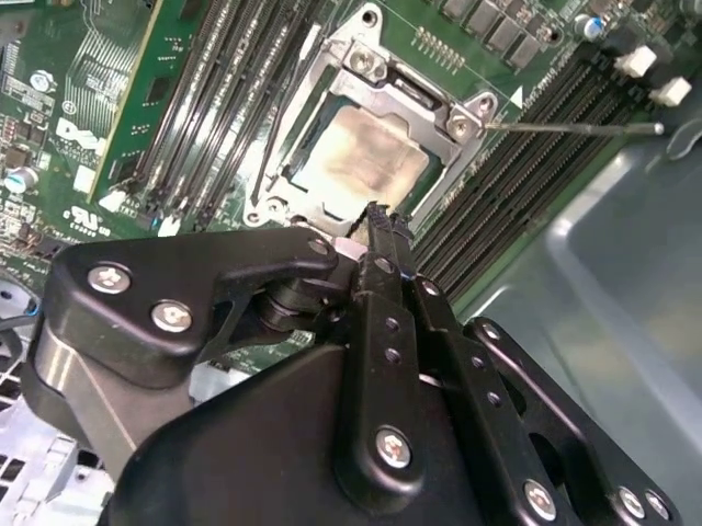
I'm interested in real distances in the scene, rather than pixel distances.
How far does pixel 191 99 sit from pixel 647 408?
189 millimetres

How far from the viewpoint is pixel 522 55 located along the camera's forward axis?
0.160m

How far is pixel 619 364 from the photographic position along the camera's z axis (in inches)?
5.78

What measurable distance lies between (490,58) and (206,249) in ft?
0.436

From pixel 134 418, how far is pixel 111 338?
0.012m

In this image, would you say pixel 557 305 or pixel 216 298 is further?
pixel 557 305

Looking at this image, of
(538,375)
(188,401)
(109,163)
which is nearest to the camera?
(188,401)

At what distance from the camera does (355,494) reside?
59 millimetres

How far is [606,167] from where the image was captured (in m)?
0.189

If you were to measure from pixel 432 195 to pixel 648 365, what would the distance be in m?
0.101

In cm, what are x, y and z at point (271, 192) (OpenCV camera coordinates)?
(-3.3, -2.9, 18.4)

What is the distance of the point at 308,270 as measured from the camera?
0.344 ft

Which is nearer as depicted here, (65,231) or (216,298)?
(216,298)

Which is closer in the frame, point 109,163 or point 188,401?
point 188,401

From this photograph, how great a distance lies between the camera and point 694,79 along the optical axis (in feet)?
0.552

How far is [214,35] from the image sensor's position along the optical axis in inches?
6.03

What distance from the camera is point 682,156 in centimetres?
16.3

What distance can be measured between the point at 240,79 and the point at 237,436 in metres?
0.140

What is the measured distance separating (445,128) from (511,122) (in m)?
0.028

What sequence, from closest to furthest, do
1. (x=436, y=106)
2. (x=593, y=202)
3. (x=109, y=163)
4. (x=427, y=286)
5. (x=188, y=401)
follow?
(x=188, y=401) < (x=427, y=286) < (x=109, y=163) < (x=436, y=106) < (x=593, y=202)

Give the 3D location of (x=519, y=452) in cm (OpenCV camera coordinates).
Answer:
(2.9, 3.2, 7.3)

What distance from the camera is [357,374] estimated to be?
0.075 metres

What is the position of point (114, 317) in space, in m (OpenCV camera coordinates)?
(-0.034, 0.008, 0.064)
